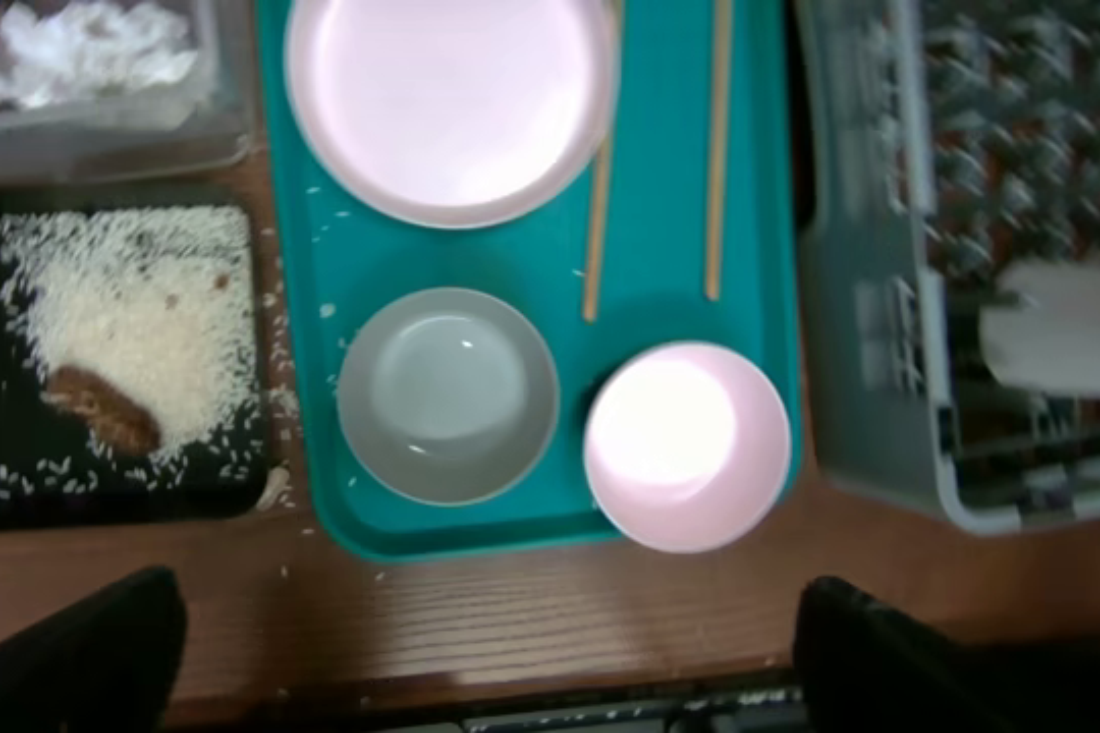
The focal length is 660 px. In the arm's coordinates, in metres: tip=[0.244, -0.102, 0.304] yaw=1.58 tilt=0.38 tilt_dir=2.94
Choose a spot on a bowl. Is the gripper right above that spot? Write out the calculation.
Bowl: at (447, 385)
Where the gripper would land: (447, 381)
Offset right in the picture ≈ 0.000 m
Offset up in the picture ≈ -0.003 m
Picture right, in the arm's axes = (cos(yaw), sin(yaw)) = (cos(1.58), sin(1.58)) = (-0.009, 1.000)
Picture up, in the arm's axes = (-sin(yaw), cos(yaw)) = (-1.000, -0.009)
Move = offset right × picture right + offset up × picture up = 0.000 × (-0.009, 1.000) + (-0.003) × (-1.000, -0.009) = (0.003, 0.000) m
New position = tip + move = (0.244, -0.102) + (0.003, 0.000) = (0.247, -0.102) m
Distance to move = √(0.003² + 0.000²) = 0.003 m
Lined up (within 0.02 m)? 0.003 < 0.02, so yes
